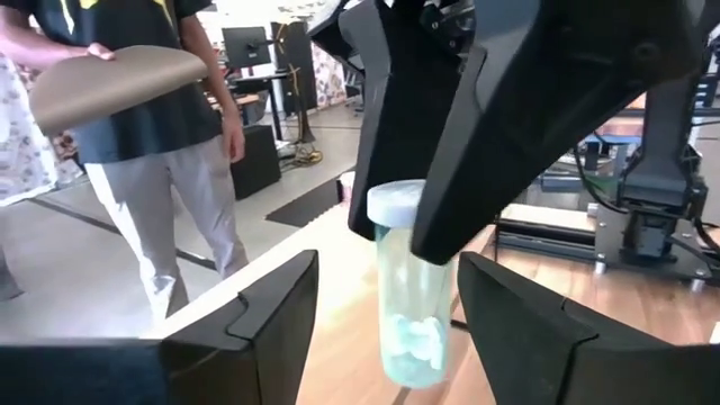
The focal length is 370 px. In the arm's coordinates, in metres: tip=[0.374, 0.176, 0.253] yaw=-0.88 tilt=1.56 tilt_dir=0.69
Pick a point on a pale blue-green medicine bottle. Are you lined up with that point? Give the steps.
Pale blue-green medicine bottle: pixel (413, 281)
Spot straight below the gripper: (403, 357)
Gap right in the picture ≈ 0.006 m
Gap up in the picture ≈ 0.004 m
Picture right, in the arm's axes = (cos(yaw), sin(yaw)) = (cos(-0.88), sin(-0.88)) = (0.637, -0.771)
Picture up, in the arm's axes = (-sin(yaw), cos(yaw)) = (0.771, 0.637)
Move = gap right × picture right + gap up × picture up = 0.006 × (0.637, -0.771) + 0.004 × (0.771, 0.637) = (0.007, -0.002) m
Goal = tip + move = (0.374, 0.176) + (0.007, -0.002) = (0.381, 0.174) m
Length of the move = √(0.007² + (-0.002)²) = 0.007 m
Lined up (within 0.02 m)? 0.007 < 0.02, so yes
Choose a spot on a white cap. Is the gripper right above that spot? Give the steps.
White cap: pixel (394, 197)
Spot straight below the gripper: (403, 357)
Gap right in the picture ≈ 0.002 m
Gap up in the picture ≈ 0.010 m
Picture right, in the arm's axes = (cos(yaw), sin(yaw)) = (cos(-0.88), sin(-0.88)) = (0.637, -0.771)
Picture up, in the arm's axes = (-sin(yaw), cos(yaw)) = (0.771, 0.637)
Move = gap right × picture right + gap up × picture up = 0.002 × (0.637, -0.771) + 0.010 × (0.771, 0.637) = (0.009, 0.005) m
Goal = tip + move = (0.374, 0.176) + (0.009, 0.005) = (0.383, 0.181) m
Length of the move = √(0.009² + 0.005²) = 0.010 m
Lined up (within 0.02 m)? 0.010 < 0.02, so yes
